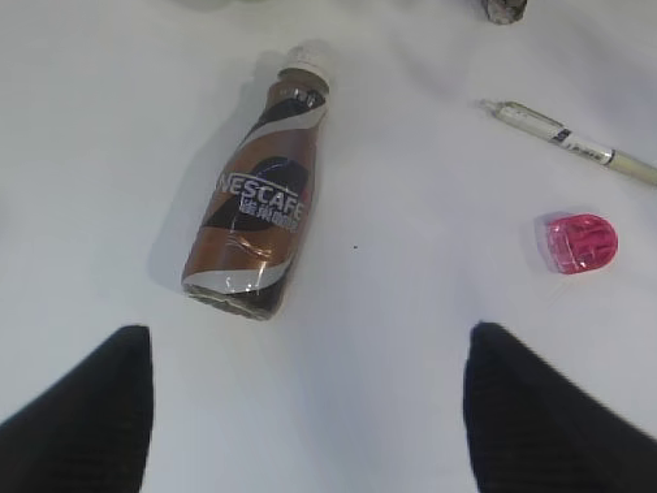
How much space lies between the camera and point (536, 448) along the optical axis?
0.09 m

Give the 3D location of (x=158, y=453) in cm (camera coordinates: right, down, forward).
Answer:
(-9.9, 11.9, 37.8)

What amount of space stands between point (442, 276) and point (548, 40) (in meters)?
0.19

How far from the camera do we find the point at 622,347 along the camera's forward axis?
17.30 inches

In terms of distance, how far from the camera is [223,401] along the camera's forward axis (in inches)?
15.27

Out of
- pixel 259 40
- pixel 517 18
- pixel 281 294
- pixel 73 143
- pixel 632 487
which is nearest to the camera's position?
pixel 632 487

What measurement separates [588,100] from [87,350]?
37.4cm

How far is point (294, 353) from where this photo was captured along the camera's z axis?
399 millimetres

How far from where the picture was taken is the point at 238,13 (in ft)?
1.38

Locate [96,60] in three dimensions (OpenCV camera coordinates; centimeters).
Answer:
(-14.9, -11.9, 39.9)

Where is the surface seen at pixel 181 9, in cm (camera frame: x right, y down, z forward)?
(-9.8, -15.8, 41.4)

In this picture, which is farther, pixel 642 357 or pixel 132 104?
pixel 642 357

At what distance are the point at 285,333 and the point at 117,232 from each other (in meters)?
0.12

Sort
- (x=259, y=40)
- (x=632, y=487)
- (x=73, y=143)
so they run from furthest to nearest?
(x=259, y=40) → (x=73, y=143) → (x=632, y=487)

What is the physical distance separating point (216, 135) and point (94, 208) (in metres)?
0.09

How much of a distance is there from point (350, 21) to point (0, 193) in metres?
0.25

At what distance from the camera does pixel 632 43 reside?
18.58 inches

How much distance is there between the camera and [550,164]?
44.7 centimetres

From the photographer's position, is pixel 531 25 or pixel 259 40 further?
pixel 531 25

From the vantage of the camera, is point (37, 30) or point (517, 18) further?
point (517, 18)

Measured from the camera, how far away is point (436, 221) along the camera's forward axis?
0.43m

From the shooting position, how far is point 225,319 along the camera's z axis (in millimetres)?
394

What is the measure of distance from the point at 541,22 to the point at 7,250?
391 millimetres
